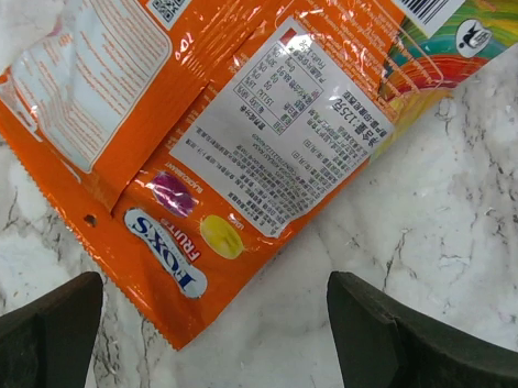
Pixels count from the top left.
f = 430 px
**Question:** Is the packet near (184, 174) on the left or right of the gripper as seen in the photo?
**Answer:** Left

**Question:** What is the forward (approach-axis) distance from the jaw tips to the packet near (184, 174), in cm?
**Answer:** 3.1 centimetres

